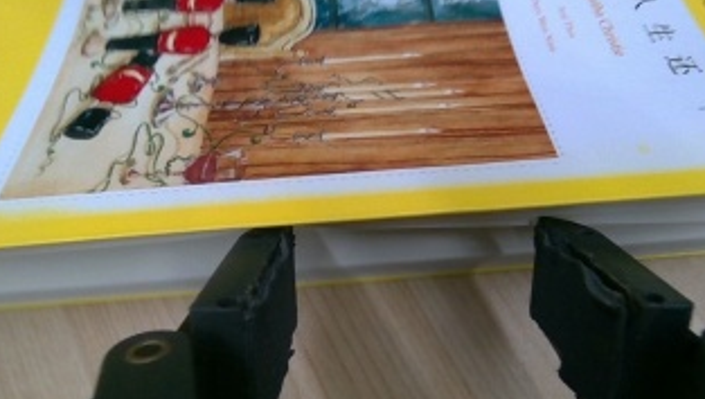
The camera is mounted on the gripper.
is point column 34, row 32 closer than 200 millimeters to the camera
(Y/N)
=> Y
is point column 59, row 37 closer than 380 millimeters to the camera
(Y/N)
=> Y
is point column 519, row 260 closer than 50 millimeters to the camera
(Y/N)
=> N
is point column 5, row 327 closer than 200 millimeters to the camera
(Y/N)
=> Y
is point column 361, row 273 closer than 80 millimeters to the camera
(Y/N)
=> N
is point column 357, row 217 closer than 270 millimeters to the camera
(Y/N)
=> Y
